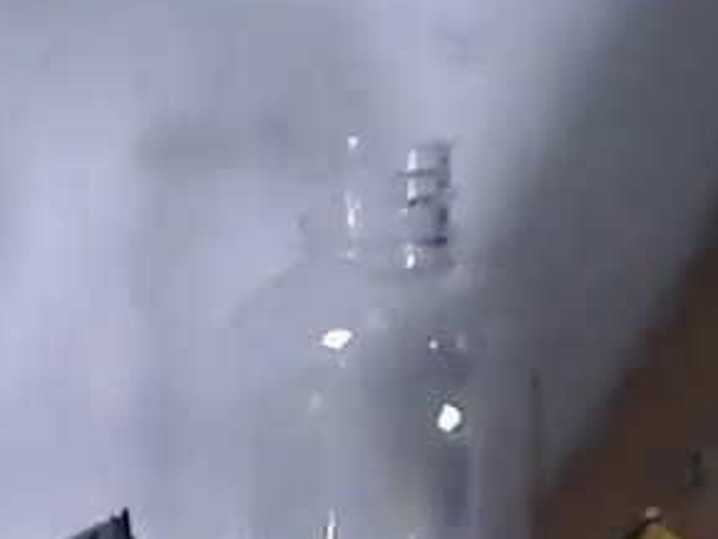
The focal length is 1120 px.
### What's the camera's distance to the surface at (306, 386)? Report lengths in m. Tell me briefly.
The distance between the lens and the surface at (306, 386) is 0.17 m.

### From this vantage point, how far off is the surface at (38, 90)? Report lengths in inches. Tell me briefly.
In camera coordinates, the surface at (38, 90) has a depth of 6 in.

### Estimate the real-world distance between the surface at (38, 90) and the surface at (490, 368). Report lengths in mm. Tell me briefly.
Straight-line distance, the surface at (38, 90) to the surface at (490, 368): 81 mm.

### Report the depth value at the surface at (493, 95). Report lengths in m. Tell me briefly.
The range from the camera to the surface at (493, 95) is 0.17 m.

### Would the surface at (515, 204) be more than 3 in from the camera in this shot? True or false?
True.

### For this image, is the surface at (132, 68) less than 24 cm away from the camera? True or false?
True.

